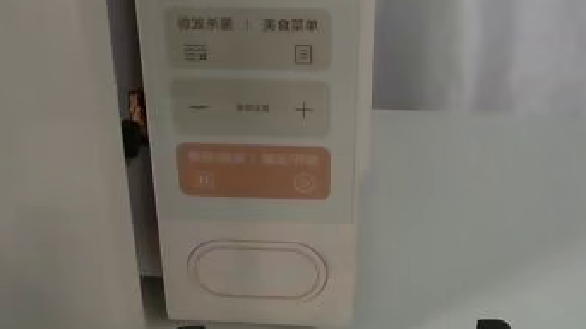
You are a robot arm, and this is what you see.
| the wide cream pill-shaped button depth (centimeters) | 27.8 |
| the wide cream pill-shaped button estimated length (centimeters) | 5.7 |
